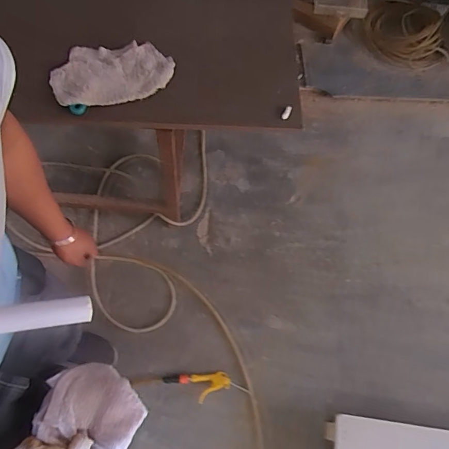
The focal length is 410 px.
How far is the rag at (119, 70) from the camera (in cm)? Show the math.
Endpoints: (49, 79), (175, 68)
Real size ≈ 30.0 cm
Size in pixels = √((175 − 49)² + (79 − 68)²) = 126 px
Distance = focal length × real size ÷ size in pixels = 410 × 30.0 ÷ 126 = 97.6 cm
